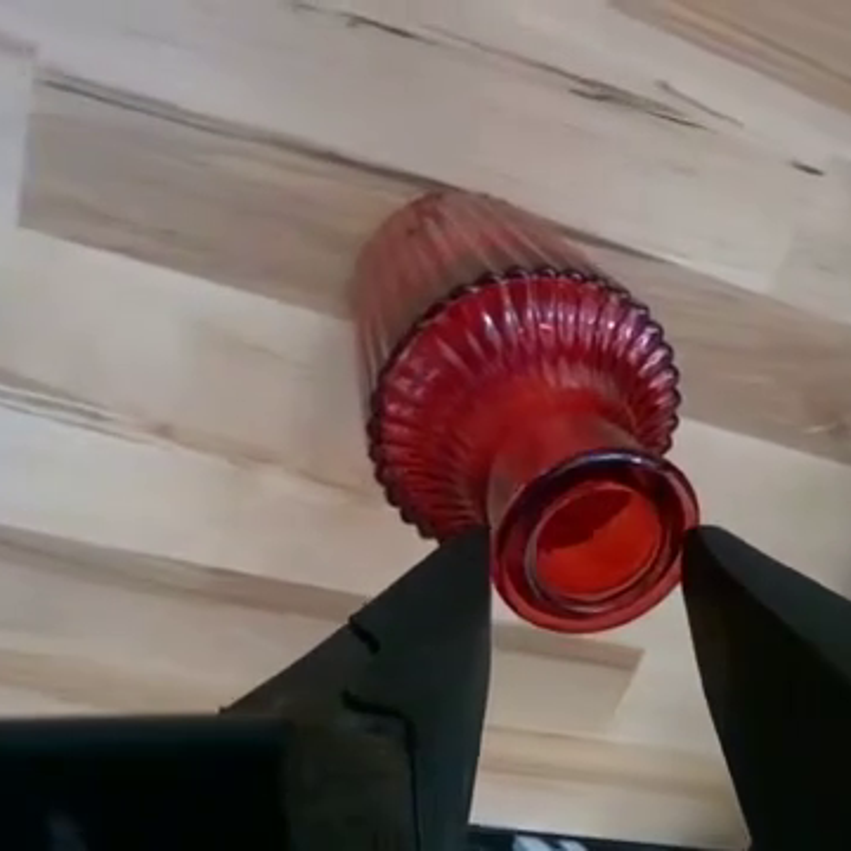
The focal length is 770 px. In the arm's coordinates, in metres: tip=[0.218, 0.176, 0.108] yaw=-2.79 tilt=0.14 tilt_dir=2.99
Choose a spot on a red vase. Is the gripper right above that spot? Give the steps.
Red vase: at (530, 473)
Spot straight below the gripper: (598, 530)
Error right in the image ≈ -0.010 m
Error up in the image ≈ 0.009 m
Image right, in the arm's axes = (cos(yaw), sin(yaw)) = (cos(-2.79), sin(-2.79)) = (-0.939, -0.344)
Image up, in the arm's axes = (-sin(yaw), cos(yaw)) = (0.344, -0.939)
Move = error right × image right + error up × image up = -0.010 × (-0.939, -0.344) + 0.009 × (0.344, -0.939) = (0.012, -0.005) m
Target = tip + move = (0.218, 0.176) + (0.012, -0.005) = (0.230, 0.171) m
Length of the move = √(0.012² + (-0.005)²) = 0.013 m
Lined up (within 0.02 m)? 0.013 < 0.02, so yes
